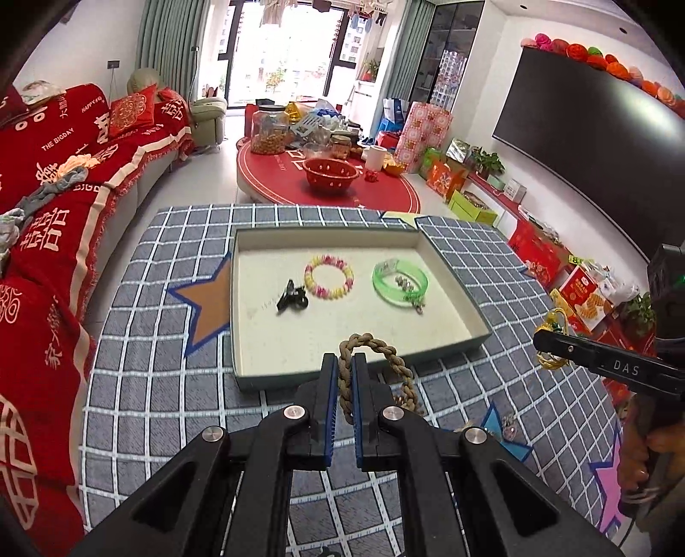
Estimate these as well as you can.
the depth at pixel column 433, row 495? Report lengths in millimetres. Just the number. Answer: 42
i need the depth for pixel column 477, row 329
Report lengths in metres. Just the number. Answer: 0.312
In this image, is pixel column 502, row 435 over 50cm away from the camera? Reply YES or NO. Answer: NO
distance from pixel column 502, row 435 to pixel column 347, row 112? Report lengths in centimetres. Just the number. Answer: 478.9
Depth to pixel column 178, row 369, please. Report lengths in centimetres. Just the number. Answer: 21.3
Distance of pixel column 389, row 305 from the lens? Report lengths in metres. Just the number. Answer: 0.325
